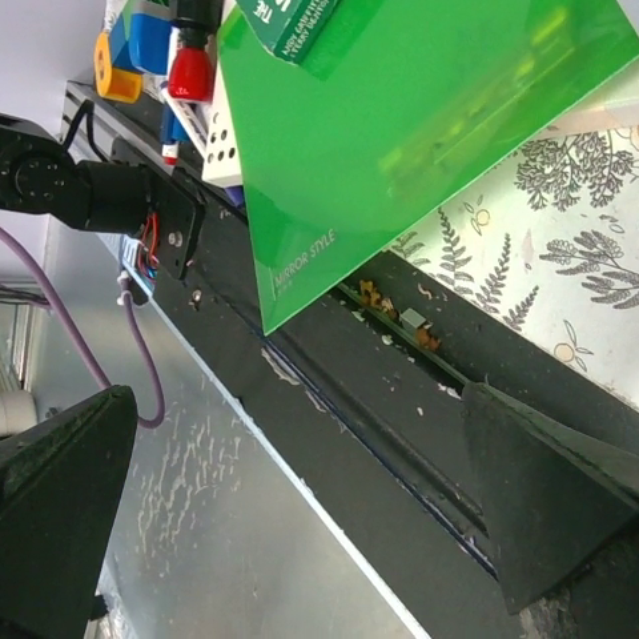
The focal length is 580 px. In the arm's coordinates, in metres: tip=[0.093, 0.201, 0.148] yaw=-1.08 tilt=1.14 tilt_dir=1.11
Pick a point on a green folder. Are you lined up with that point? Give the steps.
Green folder: at (426, 85)
Going straight down, the gripper lands at: (575, 359)
Offset right in the picture ~ -0.059 m
Offset up in the picture ~ 0.125 m
Picture right, in the arm's axes = (cos(yaw), sin(yaw)) = (cos(-1.08), sin(-1.08)) = (0.471, -0.882)
Picture up, in the arm's axes = (-sin(yaw), cos(yaw)) = (0.882, 0.471)
Move = offset right * picture right + offset up * picture up = -0.059 * (0.471, -0.882) + 0.125 * (0.882, 0.471) = (0.082, 0.111) m
Goal = tip + move = (0.093, 0.201) + (0.082, 0.111) = (0.175, 0.312) m
Length of the move = sqrt(0.082**2 + 0.111**2) = 0.138 m
Lined up (within 0.02 m)? 0.138 >= 0.02, so no
